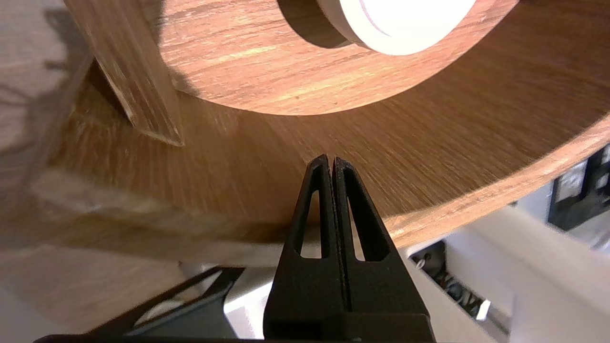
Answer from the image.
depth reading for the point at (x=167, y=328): 25.5 centimetres
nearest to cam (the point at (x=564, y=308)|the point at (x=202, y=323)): The point at (x=564, y=308)
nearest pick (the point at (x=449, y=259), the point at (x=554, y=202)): The point at (x=449, y=259)
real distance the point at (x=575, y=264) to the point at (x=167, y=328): 30.3 centimetres
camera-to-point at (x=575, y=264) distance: 20.2 centimetres
